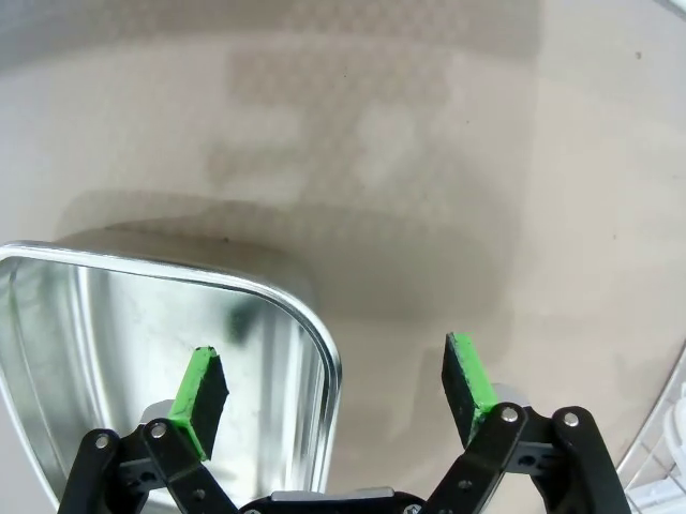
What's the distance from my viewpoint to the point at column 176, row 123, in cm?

13.1 cm

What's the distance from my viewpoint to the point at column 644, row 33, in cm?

12.0 cm

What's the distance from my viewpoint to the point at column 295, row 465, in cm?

17.4 cm

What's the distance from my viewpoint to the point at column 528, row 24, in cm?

12.2 cm

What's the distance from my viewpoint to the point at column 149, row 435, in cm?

8.3 cm

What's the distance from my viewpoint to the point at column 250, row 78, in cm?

12.7 cm

